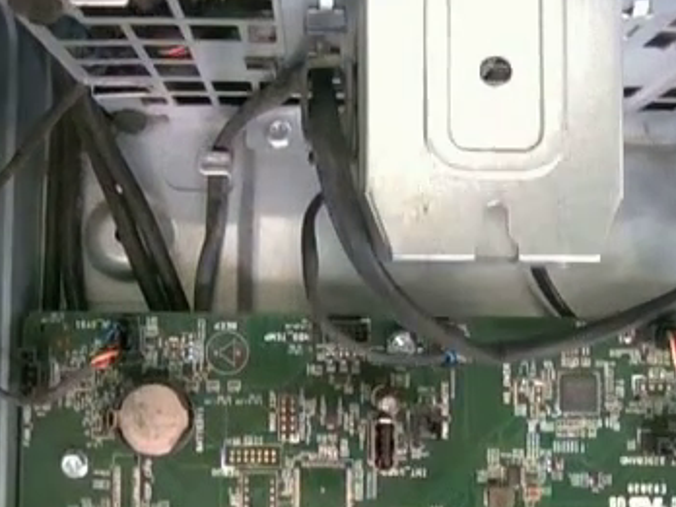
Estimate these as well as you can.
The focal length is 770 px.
The green board at (x=311, y=473) and the spot at (x=618, y=59): which is further from the camera? Reply in plain English.
The farther one is the green board at (x=311, y=473).
In terms of depth, which comes first from the camera: the spot at (x=123, y=362) or the spot at (x=513, y=243)? Reply in plain English.
It looks like the spot at (x=513, y=243) is nearer.
Please tell me whether the spot at (x=486, y=471) or the spot at (x=527, y=59) is farther from the camera. Reply in plain English.
My answer is the spot at (x=486, y=471).
Find the depth of the spot at (x=478, y=32). I need it in centimeters. Round it. Reply in plain English.
15 cm or so.
I'd like the distance from the camera to the spot at (x=535, y=199). I need it in centimeters. Round it. Reply in plain English.
Close to 15 cm.
